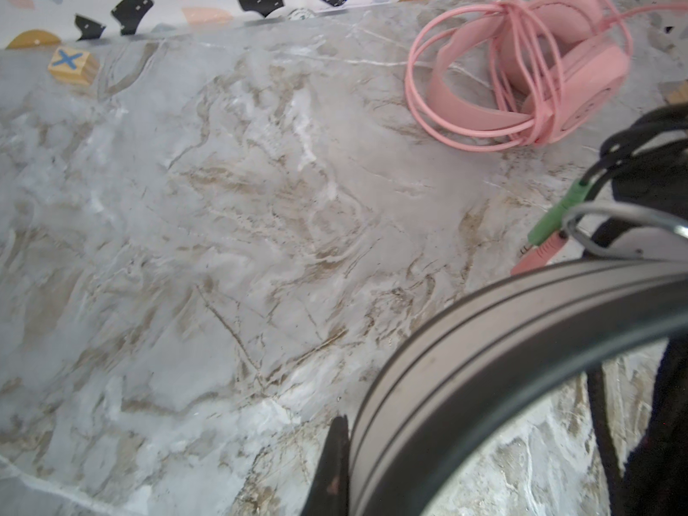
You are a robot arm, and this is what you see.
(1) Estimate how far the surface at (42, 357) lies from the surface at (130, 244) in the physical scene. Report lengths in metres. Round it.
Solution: Roughly 0.10 metres.
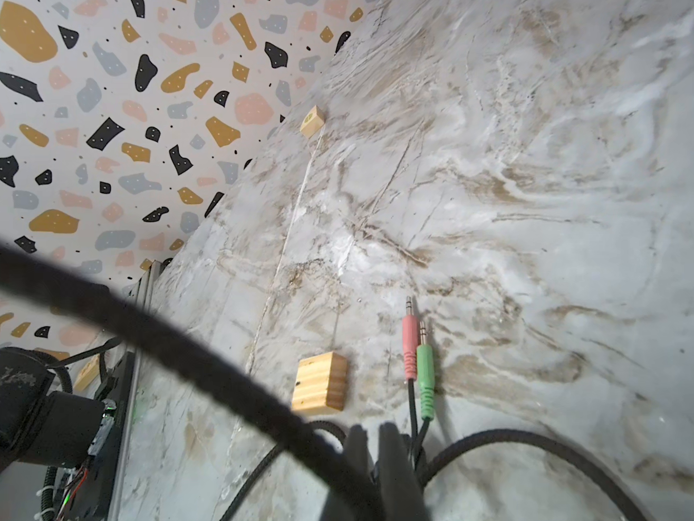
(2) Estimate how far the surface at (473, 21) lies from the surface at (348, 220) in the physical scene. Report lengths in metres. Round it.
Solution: Roughly 0.21 metres.
